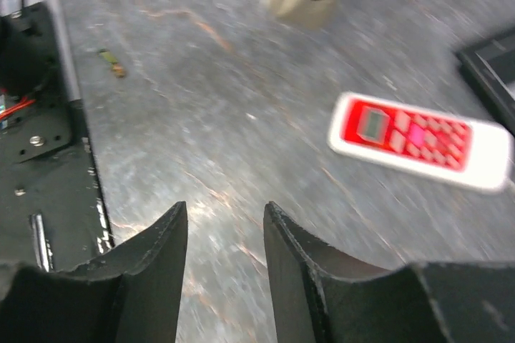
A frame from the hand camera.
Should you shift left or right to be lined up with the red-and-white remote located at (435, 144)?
Right, as far as I can tell.
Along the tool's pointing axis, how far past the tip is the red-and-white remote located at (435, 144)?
9.1 cm more.
